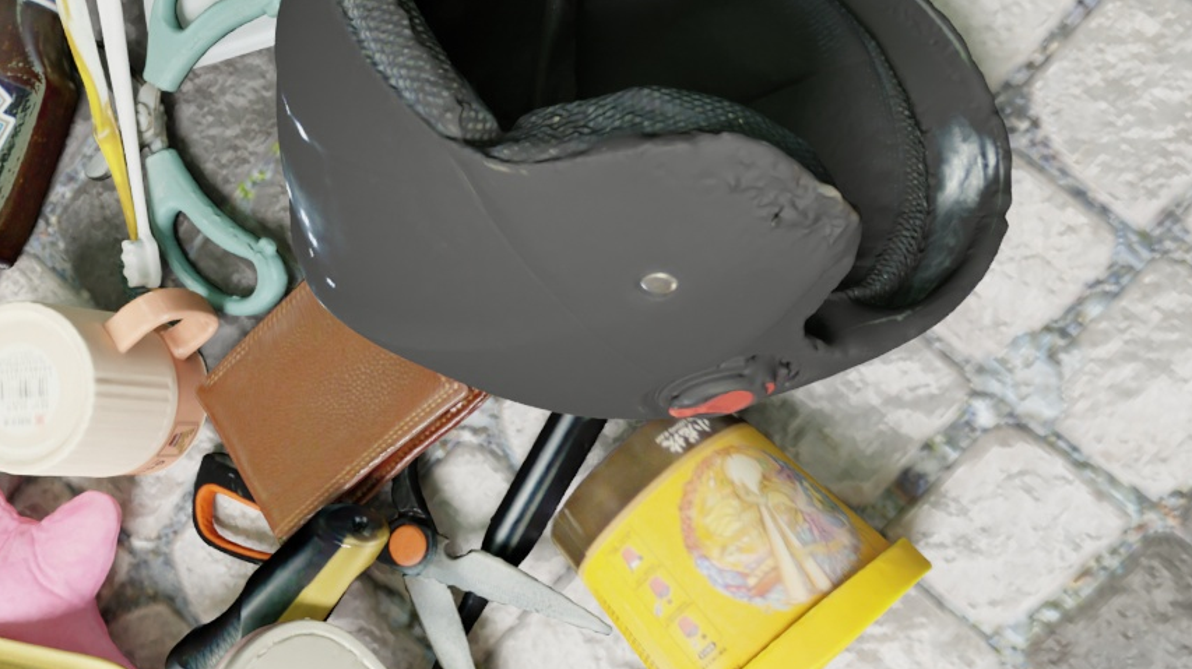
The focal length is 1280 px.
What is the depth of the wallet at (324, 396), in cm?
59.2
